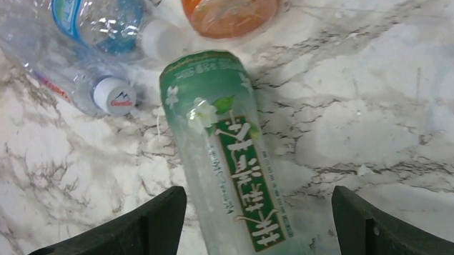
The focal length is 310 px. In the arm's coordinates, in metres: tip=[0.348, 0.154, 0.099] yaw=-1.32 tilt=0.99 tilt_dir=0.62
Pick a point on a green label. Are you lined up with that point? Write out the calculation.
Green label: pixel (259, 216)
Spot straight below the gripper: (316, 181)
Gap right in the image ≈ -0.018 m
Gap up in the image ≈ -0.018 m
Image right, in the arm's axes = (cos(yaw), sin(yaw)) = (cos(-1.32), sin(-1.32)) = (0.248, -0.969)
Image up, in the arm's axes = (-sin(yaw), cos(yaw)) = (0.969, 0.248)
Move = gap right · image right + gap up · image up = -0.018 · (0.248, -0.969) + (-0.018) · (0.969, 0.248) = (-0.022, 0.013) m
Target = tip + move = (0.348, 0.154) + (-0.022, 0.013) = (0.326, 0.167) m
Distance to move = √((-0.022)² + 0.013²) = 0.026 m
Lined up (within 0.02 m)? 0.026 ≥ 0.02, so no
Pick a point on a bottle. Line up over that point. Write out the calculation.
Bottle: pixel (229, 7)
Spot straight below the gripper: (316, 181)
Gap right in the image ≈ -0.041 m
Gap up in the image ≈ 0.115 m
Image right, in the arm's axes = (cos(yaw), sin(yaw)) = (cos(-1.32), sin(-1.32)) = (0.248, -0.969)
Image up, in the arm's axes = (-sin(yaw), cos(yaw)) = (0.969, 0.248)
Move = gap right · image right + gap up · image up = -0.041 · (0.248, -0.969) + 0.115 · (0.969, 0.248) = (0.101, 0.068) m
Target = tip + move = (0.348, 0.154) + (0.101, 0.068) = (0.449, 0.222) m
Distance to move = √(0.101² + 0.068²) = 0.122 m
Lined up before moving (within 0.02 m)? 0.122 ≥ 0.02, so no
